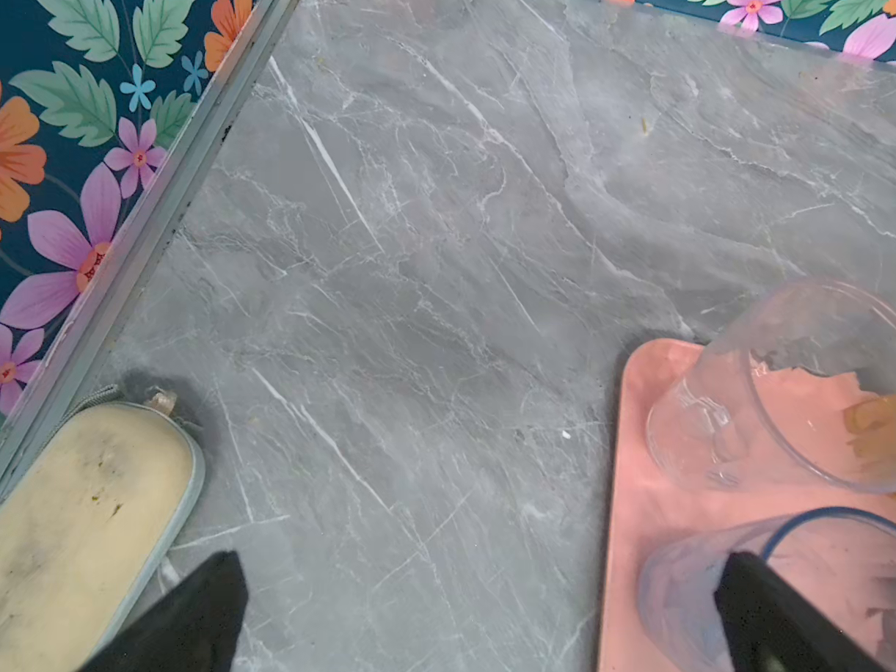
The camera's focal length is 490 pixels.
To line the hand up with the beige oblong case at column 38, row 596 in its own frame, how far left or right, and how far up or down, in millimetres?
left: 207 millimetres, then down: 127 millimetres
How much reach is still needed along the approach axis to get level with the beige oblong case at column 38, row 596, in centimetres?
8.0 centimetres
